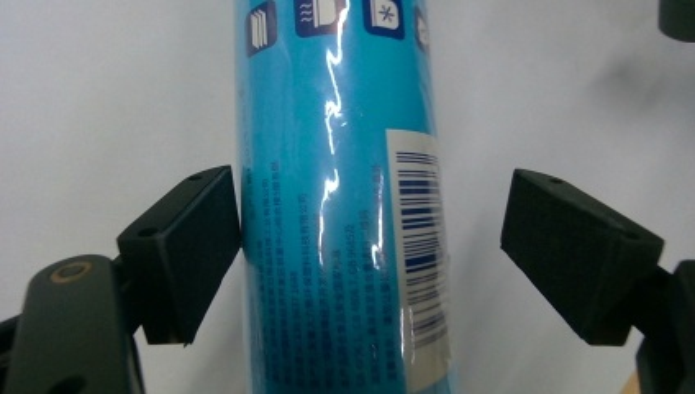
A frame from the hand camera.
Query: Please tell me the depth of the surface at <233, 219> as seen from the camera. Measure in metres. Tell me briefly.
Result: Around 0.096 metres.
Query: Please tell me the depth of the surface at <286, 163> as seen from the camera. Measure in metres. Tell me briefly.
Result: Around 0.087 metres.
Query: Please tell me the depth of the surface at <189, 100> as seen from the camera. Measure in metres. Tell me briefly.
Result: Around 0.139 metres.
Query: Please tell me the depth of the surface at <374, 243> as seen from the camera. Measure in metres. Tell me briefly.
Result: Around 0.083 metres.
